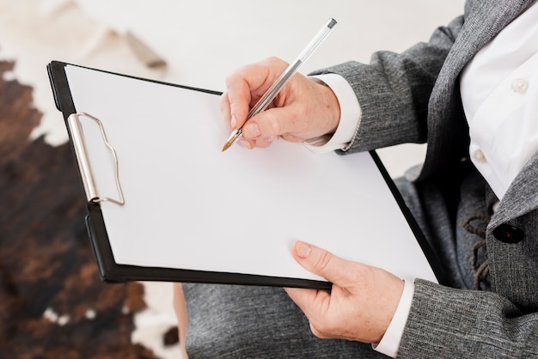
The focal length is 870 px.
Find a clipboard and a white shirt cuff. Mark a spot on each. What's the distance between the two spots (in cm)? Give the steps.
Clipboard: at (219, 191), depth ≈ 67.4 cm
White shirt cuff: at (345, 116), depth ≈ 75.7 cm
Offset in the image plane ≈ 12.3 cm
Depth offset = 75.7 - 67.4 = 8.3 cm
Straight-line distance = sqrt(offset in the image plane^2 + depth offset^2) = sqrt(12.3^2 + 8.3^2) = 14.8 cm
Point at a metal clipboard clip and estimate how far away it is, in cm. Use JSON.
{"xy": [85, 160], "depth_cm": 61.4}
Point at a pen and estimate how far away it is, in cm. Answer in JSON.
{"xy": [281, 82], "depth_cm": 68.6}
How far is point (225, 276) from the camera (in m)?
0.62
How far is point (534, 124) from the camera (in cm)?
68.0
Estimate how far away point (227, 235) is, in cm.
64.8
